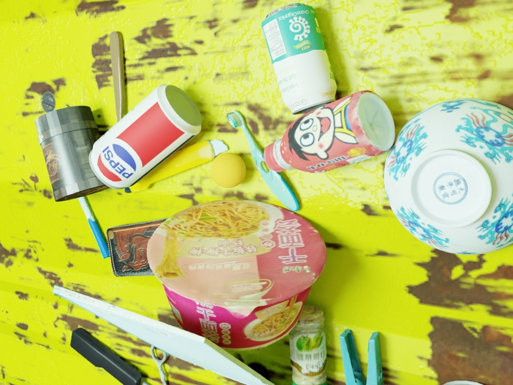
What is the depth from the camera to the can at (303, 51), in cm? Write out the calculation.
Edge pixels: (282, 6), (313, 108)
Real size parallel to the image plane: about 10.6 cm
Size in pixels = sqrt((313 - 282)^2 + (108 - 6)^2) = 107 px
Focal length: about 560 px
Depth = focal length * real size / size in pixels = 560 * 10.6 / 107 = 55.5 cm
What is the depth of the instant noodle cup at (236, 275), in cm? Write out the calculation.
Edge pixels: (147, 260), (326, 260)
Real size parallel to the image plane: about 18.4 cm
Size in pixels = 326 - 147 = 179 px
Depth = focal length * real size / size in pixels = 560 * 18.4 / 179 = 57.6 cm
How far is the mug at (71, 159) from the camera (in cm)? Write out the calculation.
Edge pixels: (61, 108), (85, 195)
Real size parallel to the image plane: about 12.1 cm
Size in pixels = sqrt((85 - 61)^2 + (195 - 108)^2) = 90 px
Depth = focal length * real size / size in pixels = 560 * 12.1 / 90 = 75.3 cm
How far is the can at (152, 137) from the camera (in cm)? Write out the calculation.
Edge pixels: (95, 174), (191, 99)
Real size parallel to the image plane: about 14.4 cm
Size in pixels = sqrt((191 - 95)^2 + (174 - 99)^2) = 122 px
Depth = focal length * real size / size in pixels = 560 * 14.4 / 122 = 66.1 cm
